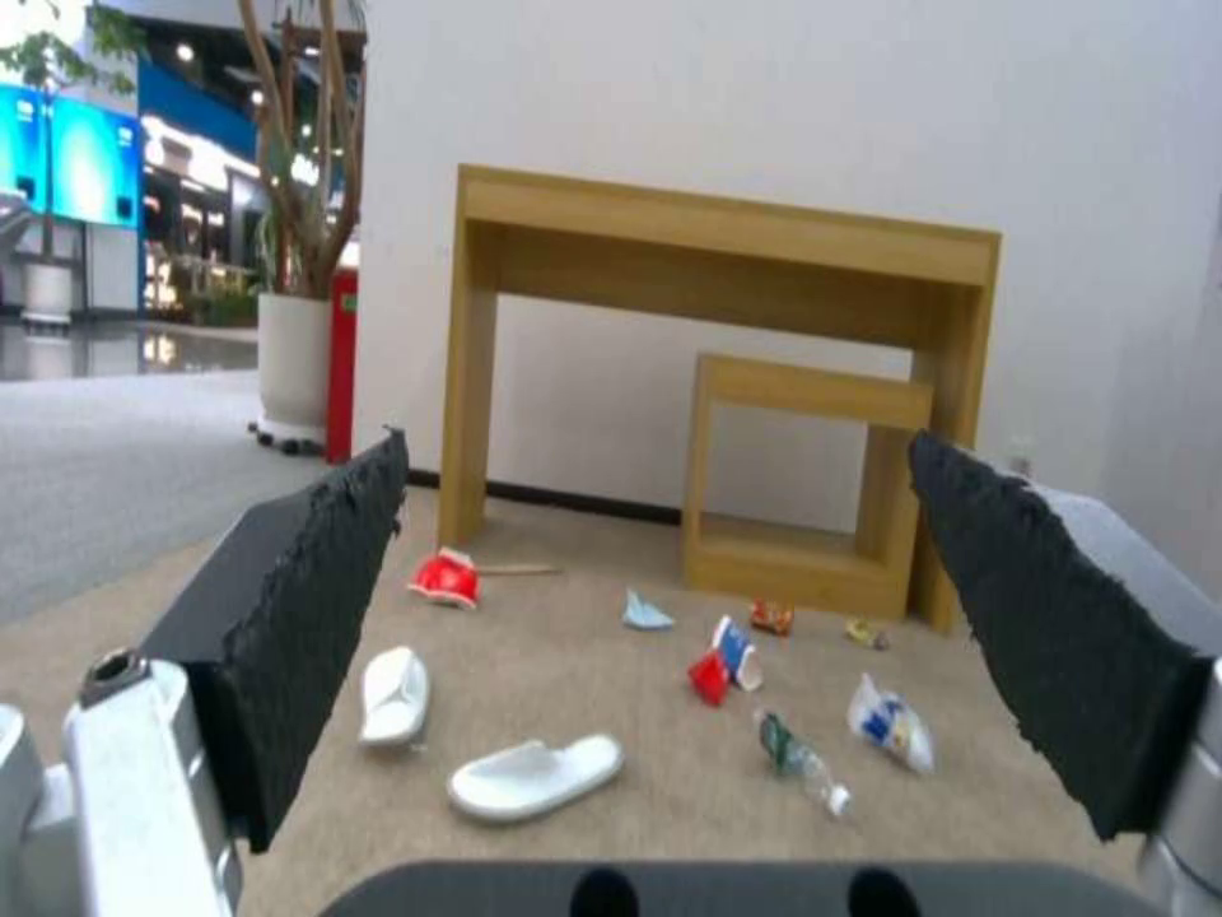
Q1. How long is the white slipper at pixel [516, 785] from one end to the other?
A1. 23.7 centimeters

Q2. Depth-wise, which is further back, the red paper cup or the white slipper at pixel [516, 785]?
A2. the red paper cup

Q3. Tell me how far into the scene the wooden worktop leg at pixel [477, 252] sits, measured from the camera.
A3. 162.7 centimeters

